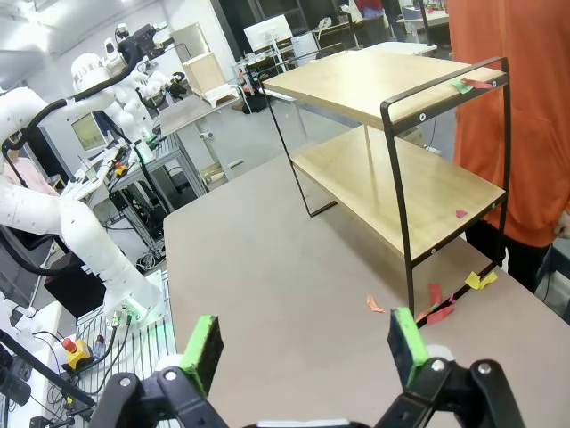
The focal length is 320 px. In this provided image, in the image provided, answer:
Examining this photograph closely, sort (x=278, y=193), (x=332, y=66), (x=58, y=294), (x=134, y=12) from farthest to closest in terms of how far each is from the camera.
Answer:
(x=134, y=12) > (x=58, y=294) > (x=278, y=193) > (x=332, y=66)

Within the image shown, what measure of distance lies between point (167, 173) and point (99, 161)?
2.273 feet

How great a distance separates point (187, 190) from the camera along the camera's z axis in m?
3.05

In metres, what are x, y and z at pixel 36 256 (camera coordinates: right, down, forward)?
(-3.163, 0.441, 3.233)

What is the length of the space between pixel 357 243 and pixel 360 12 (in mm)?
4623

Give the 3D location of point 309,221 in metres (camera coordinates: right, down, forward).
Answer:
(0.063, 0.000, 0.773)

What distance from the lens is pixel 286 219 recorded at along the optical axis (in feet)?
2.65

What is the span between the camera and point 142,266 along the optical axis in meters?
2.43

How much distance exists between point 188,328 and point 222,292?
4.28 inches

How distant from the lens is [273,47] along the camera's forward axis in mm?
4568

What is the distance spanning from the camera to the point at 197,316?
0.65m

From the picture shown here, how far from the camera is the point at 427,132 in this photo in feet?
8.59

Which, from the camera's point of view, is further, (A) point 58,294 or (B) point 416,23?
(B) point 416,23

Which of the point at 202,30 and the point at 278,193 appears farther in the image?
the point at 202,30

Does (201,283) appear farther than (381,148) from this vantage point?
Yes

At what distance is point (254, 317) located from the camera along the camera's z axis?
1.970 feet

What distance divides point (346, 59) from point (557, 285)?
123.6 cm

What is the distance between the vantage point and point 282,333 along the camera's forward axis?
549 mm

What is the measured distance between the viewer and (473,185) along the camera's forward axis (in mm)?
431

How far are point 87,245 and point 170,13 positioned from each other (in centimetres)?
552.5

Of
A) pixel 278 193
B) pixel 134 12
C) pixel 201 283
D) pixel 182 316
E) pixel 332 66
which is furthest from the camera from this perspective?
pixel 134 12

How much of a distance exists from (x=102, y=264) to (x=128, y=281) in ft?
0.34

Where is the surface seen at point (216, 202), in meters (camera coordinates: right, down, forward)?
(-0.213, -0.060, 1.009)
